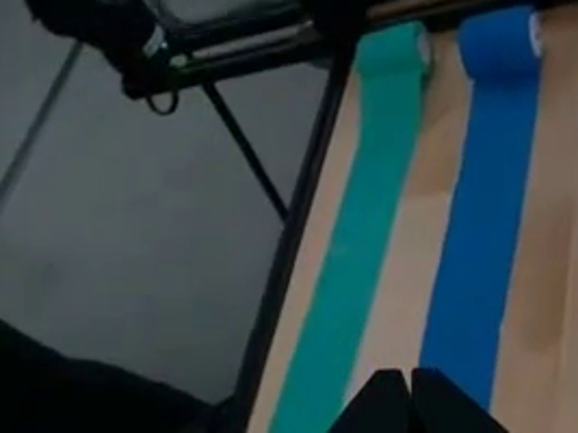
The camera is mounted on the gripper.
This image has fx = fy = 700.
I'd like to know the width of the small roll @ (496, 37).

Just about 5.9 centimetres.

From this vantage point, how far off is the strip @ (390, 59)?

Maybe 54.8 centimetres.

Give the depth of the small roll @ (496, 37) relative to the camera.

I'd say 51.5 centimetres.

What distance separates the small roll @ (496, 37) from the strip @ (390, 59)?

Straight line: 8.3 centimetres.

